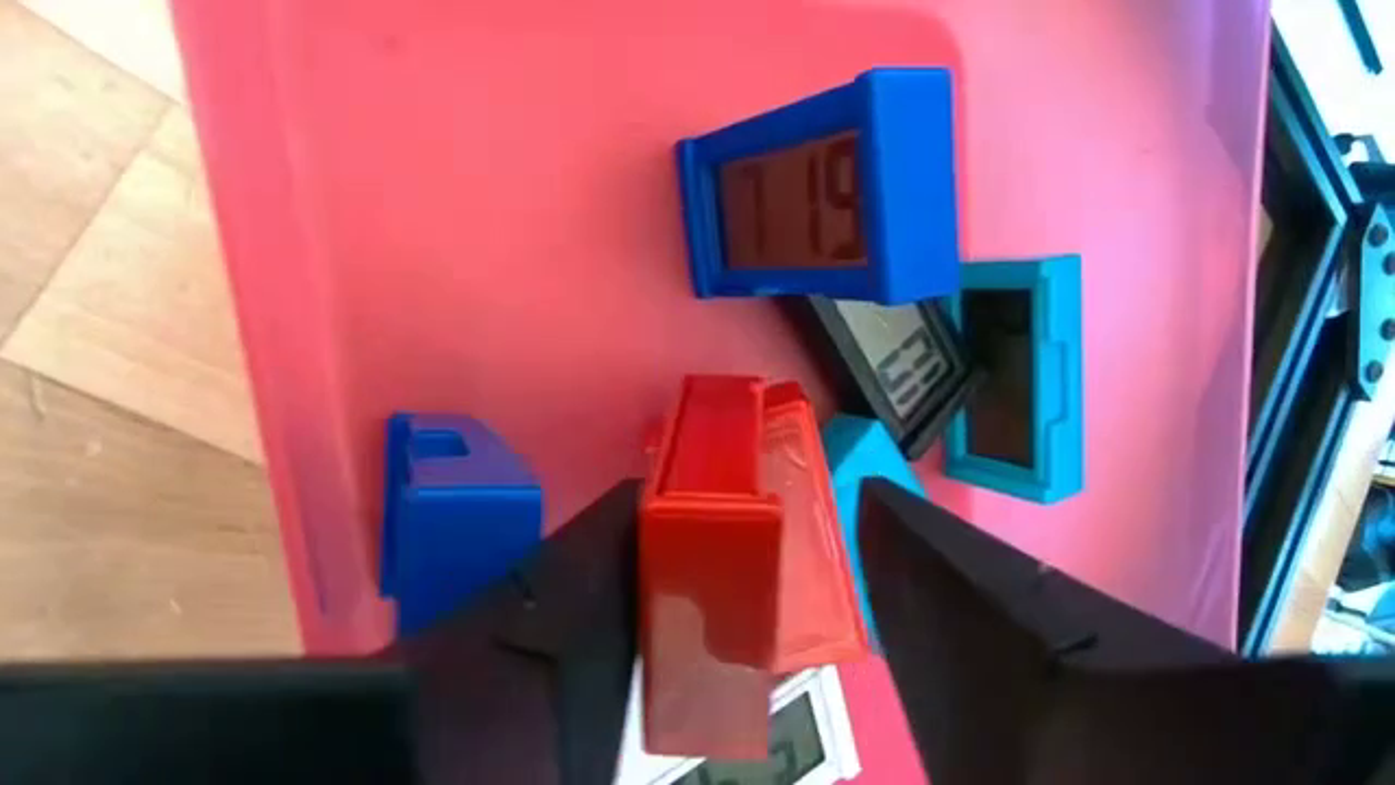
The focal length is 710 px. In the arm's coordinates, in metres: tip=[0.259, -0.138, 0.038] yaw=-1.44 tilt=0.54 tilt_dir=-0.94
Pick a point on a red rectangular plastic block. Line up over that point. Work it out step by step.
Red rectangular plastic block: at (724, 568)
Going straight down, the gripper lands at: (627, 446)
Offset right in the picture: about -0.017 m (as if seen from straight overhead; perspective puts the point's pixel right of the landing spot)
Offset up in the picture: about 0.000 m
Picture right, in the arm's axes = (cos(yaw), sin(yaw)) = (cos(-1.44), sin(-1.44)) = (0.130, -0.991)
Picture up, in the arm's axes = (-sin(yaw), cos(yaw)) = (0.991, 0.130)
Move = offset right * picture right + offset up * picture up = -0.017 * (0.130, -0.991) + 0.000 * (0.991, 0.130) = (-0.002, 0.017) m
Goal = tip + move = (0.259, -0.138) + (-0.002, 0.017) = (0.257, -0.121) m
Length of the move = sqrt((-0.002)^2 + 0.017^2) = 0.017 m
Lined up to begin with (within 0.02 m)? 0.017 < 0.02, so yes
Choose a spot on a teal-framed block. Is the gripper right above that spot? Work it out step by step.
Teal-framed block: at (1008, 380)
Going straight down, the gripper lands at: (627, 446)
Offset right in the picture: about 0.097 m
Offset up in the picture: about 0.012 m
Picture right, in the arm's axes = (cos(yaw), sin(yaw)) = (cos(-1.44), sin(-1.44)) = (0.130, -0.991)
Picture up, in the arm's axes = (-sin(yaw), cos(yaw)) = (0.991, 0.130)
Move = offset right * picture right + offset up * picture up = 0.097 * (0.130, -0.991) + 0.012 * (0.991, 0.130) = (0.025, -0.095) m
Goal = tip + move = (0.259, -0.138) + (0.025, -0.095) = (0.284, -0.233) m
Length of the move = sqrt(0.025^2 + (-0.095)^2) = 0.098 m
Lined up (within 0.02 m)? 0.098 >= 0.02, so no
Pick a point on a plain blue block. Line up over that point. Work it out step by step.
Plain blue block: at (458, 515)
Going straight down, the gripper lands at: (627, 446)
Offset right in the picture: about -0.046 m
Offset up in the picture: about 0.008 m (as if seen from straight overhead; perspective puts the point's pixel below the landing spot)
Picture right, in the arm's axes = (cos(yaw), sin(yaw)) = (cos(-1.44), sin(-1.44)) = (0.130, -0.991)
Picture up, in the arm's axes = (-sin(yaw), cos(yaw)) = (0.991, 0.130)
Move = offset right * picture right + offset up * picture up = -0.046 * (0.130, -0.991) + 0.008 * (0.991, 0.130) = (0.002, 0.047) m
Goal = tip + move = (0.259, -0.138) + (0.002, 0.047) = (0.261, -0.091) m
Length of the move = sqrt(0.002^2 + 0.047^2) = 0.047 m
Lined up to begin with (within 0.02 m)? 0.047 >= 0.02, so no
